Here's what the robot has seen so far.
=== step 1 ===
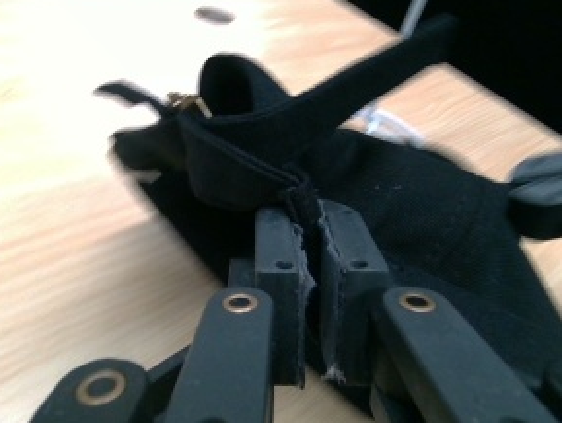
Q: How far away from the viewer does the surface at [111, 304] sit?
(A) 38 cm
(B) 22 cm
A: (B) 22 cm
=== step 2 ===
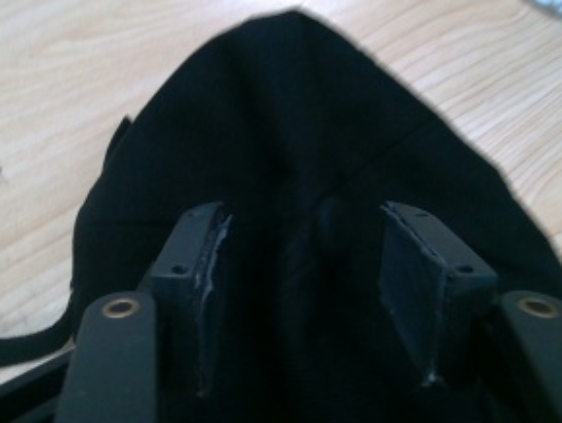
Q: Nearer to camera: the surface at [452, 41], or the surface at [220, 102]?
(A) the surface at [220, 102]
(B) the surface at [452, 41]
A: (A) the surface at [220, 102]
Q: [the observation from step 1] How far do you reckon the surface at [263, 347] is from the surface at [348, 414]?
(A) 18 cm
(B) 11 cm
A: (A) 18 cm
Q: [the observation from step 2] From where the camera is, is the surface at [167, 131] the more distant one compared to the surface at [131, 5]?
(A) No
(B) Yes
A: (A) No
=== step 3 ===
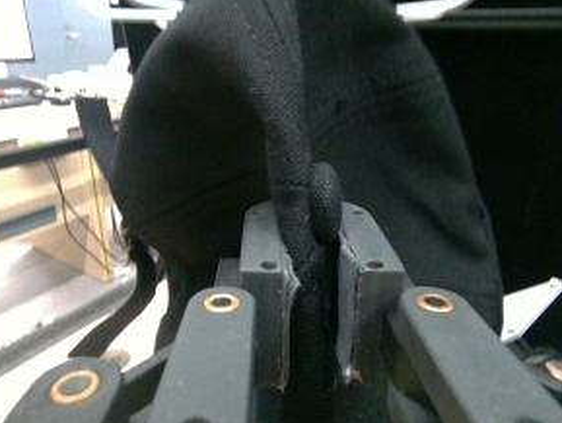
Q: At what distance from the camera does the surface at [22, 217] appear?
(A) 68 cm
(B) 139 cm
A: (B) 139 cm
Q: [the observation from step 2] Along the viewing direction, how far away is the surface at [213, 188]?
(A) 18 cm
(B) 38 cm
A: (A) 18 cm
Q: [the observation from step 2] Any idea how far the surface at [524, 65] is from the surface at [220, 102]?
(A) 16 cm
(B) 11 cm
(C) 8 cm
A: (A) 16 cm
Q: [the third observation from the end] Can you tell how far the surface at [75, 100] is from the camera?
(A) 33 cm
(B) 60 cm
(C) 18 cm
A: (A) 33 cm
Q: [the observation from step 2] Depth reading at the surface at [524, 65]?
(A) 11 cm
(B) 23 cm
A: (B) 23 cm
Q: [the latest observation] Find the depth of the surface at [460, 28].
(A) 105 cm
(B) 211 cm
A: (A) 105 cm
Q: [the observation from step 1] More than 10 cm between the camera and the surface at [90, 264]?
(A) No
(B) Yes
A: (B) Yes
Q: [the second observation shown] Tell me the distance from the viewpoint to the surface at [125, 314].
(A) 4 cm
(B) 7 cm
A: (B) 7 cm
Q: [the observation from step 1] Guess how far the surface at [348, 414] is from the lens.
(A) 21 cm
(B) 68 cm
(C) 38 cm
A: (A) 21 cm
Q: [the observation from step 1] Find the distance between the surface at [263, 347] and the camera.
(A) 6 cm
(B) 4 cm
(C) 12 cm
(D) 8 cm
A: (A) 6 cm
